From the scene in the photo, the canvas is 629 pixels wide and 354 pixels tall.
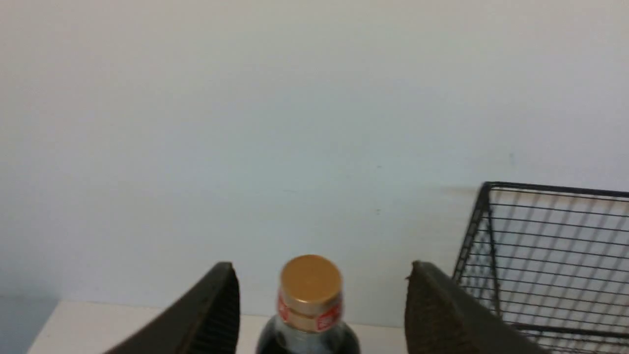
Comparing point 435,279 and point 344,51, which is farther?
point 344,51

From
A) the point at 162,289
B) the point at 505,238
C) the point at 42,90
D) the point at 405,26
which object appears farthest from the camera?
the point at 162,289

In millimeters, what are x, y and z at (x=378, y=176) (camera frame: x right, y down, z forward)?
(53, -5, 378)

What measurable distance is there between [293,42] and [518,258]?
28.4 centimetres

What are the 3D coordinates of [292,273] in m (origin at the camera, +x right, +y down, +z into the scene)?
(-0.012, 0.046, 0.222)

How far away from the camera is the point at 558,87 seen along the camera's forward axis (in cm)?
32.0

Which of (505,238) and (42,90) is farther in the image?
(505,238)

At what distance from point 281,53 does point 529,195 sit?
0.24 m

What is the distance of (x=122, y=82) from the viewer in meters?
0.34

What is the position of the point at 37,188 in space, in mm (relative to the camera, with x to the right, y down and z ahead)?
(-254, 5, 405)

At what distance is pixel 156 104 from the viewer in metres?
0.35

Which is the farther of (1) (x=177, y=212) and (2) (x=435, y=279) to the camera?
(1) (x=177, y=212)

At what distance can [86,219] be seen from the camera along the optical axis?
427mm

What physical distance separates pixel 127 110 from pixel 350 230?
21.8 cm

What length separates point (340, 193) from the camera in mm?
391

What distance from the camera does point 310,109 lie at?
34.3 centimetres

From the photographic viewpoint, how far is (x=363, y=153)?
1.197 ft

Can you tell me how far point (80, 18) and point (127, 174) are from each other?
13.5 cm

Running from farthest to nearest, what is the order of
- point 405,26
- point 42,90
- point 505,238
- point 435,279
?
point 505,238
point 42,90
point 405,26
point 435,279

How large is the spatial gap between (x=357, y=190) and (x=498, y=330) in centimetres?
30.8

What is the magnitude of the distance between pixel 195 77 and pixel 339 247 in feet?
0.68

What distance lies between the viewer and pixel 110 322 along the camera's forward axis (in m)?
0.49

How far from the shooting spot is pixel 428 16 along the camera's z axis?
29.6 centimetres
